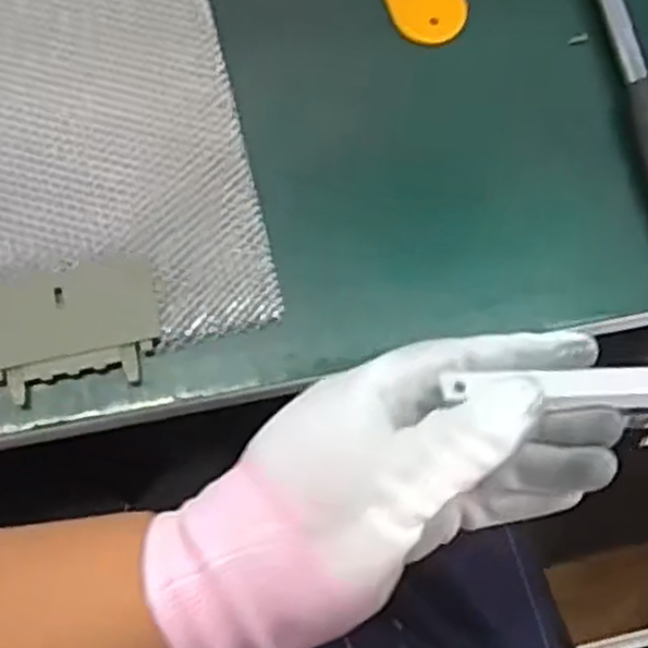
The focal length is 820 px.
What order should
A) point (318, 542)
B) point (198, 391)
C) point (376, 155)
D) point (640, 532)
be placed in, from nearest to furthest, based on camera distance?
point (318, 542) → point (198, 391) → point (376, 155) → point (640, 532)

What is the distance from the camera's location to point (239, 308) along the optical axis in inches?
15.49

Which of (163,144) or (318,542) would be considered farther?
(163,144)

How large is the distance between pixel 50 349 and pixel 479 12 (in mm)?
279

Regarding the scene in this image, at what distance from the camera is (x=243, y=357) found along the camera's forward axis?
38.9 centimetres

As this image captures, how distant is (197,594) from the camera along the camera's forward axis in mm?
232

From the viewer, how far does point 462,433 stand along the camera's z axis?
24.2 centimetres

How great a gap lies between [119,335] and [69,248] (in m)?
0.05

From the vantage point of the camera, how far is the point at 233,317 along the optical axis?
393 millimetres

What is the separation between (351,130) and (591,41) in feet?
0.44

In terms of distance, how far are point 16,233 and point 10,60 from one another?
9.4cm

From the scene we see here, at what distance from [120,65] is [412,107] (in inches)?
5.91

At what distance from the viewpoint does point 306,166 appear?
16.53 inches

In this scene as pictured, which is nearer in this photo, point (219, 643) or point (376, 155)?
point (219, 643)

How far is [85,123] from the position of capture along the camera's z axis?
16.63 inches

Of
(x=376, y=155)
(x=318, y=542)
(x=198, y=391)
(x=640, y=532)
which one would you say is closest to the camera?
(x=318, y=542)

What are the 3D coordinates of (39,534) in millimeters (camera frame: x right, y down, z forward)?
(-93, 69, 259)

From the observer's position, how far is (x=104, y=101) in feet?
1.40

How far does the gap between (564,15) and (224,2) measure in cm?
17.6

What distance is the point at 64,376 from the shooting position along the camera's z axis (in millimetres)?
376

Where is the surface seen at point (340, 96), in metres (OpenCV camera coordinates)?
(0.007, -0.113, 0.434)

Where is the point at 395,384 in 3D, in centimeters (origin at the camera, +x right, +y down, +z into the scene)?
(2.2, 2.0, 26.4)

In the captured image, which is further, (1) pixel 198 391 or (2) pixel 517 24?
(2) pixel 517 24
